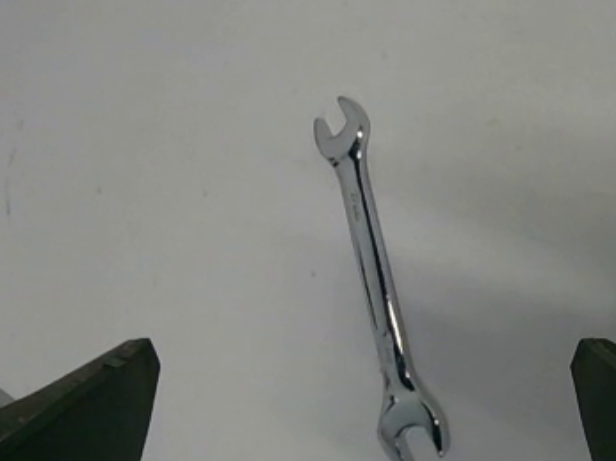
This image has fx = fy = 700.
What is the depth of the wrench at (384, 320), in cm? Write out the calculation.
Actual size ≈ 12.3 cm
Edge pixels: (337, 134), (412, 427)
Size in the image = sqrt((412 - 337)^2 + (427 - 134)^2) = 302 px
Depth = focal length * actual size / size in the image = 700 * 12.3 / 302 = 28.5 cm
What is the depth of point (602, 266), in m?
0.233
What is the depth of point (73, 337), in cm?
40.4
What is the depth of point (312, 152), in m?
0.303
